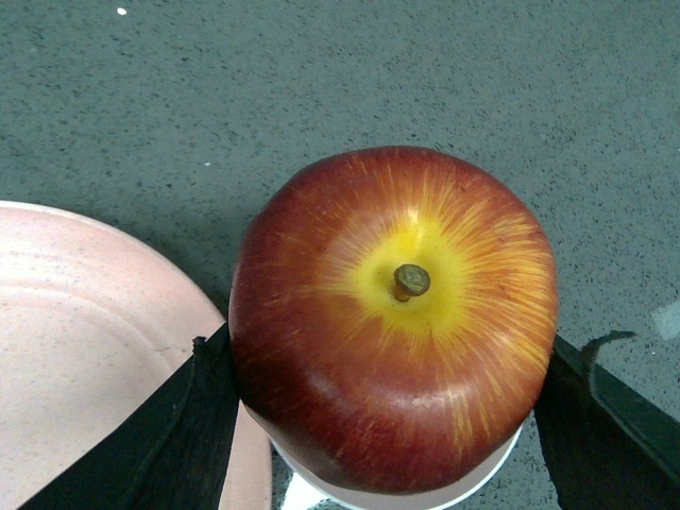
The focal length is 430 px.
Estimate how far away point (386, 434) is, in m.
0.07
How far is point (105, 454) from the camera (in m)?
0.06
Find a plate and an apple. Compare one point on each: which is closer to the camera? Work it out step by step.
Plate: pixel (102, 318), depth ≈ 18.5 cm
Apple: pixel (393, 302), depth ≈ 8.0 cm
Depths: 8.0 < 18.5
Answer: apple
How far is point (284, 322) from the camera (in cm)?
7.8
